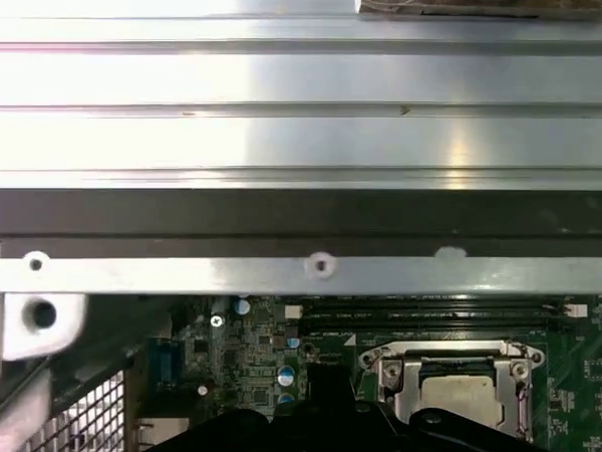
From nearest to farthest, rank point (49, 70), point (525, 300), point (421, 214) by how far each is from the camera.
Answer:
point (421, 214)
point (525, 300)
point (49, 70)

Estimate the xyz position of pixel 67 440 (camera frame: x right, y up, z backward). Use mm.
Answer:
(-83, -76, -141)

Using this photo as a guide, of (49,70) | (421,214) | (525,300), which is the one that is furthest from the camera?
(49,70)

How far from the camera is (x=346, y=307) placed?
216 millimetres

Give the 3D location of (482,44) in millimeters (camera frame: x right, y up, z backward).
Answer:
(115, 115, -250)

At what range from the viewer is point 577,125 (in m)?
0.249

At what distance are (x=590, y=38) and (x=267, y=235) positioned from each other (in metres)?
0.288

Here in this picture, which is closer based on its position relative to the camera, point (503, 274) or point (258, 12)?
point (503, 274)

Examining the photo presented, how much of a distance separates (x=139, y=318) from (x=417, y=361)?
0.142 meters

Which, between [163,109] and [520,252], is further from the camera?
[163,109]

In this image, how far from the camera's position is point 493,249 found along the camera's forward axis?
0.070 meters

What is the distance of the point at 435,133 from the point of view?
0.820 feet

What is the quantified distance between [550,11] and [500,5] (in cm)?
3.3

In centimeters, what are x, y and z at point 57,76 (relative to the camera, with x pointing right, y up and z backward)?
(-15.1, 9.2, -24.6)

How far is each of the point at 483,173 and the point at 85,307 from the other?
0.237 m

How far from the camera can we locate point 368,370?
21.5 centimetres

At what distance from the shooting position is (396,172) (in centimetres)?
24.8

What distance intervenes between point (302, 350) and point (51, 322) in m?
0.158

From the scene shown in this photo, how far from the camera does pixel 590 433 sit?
0.708ft

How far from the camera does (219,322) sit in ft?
0.705

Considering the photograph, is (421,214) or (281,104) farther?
(281,104)

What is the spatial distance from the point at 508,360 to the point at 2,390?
0.722 feet

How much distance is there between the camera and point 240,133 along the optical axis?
0.247 meters
